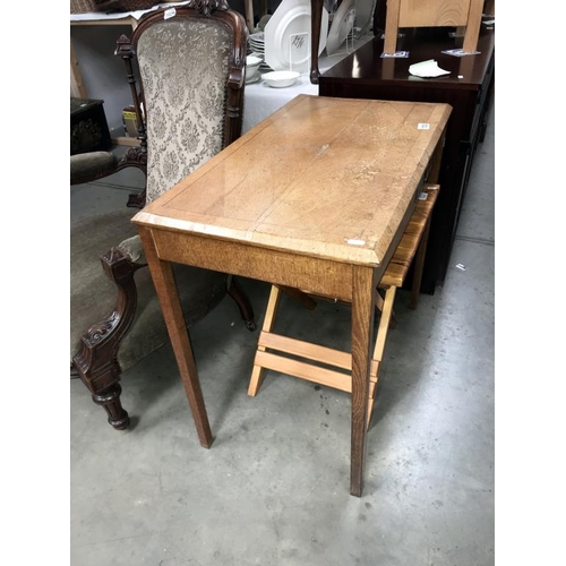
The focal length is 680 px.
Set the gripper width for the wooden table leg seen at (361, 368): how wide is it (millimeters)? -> 37 millimeters
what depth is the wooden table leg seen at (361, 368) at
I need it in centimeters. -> About 159.3 centimeters.
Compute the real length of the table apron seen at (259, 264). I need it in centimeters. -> Looks like 51.4 centimeters.
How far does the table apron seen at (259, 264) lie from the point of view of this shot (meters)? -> It's roughly 1.525 meters from the lens.
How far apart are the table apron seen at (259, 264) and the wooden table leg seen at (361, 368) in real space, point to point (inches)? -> My estimate is 13.6 inches.
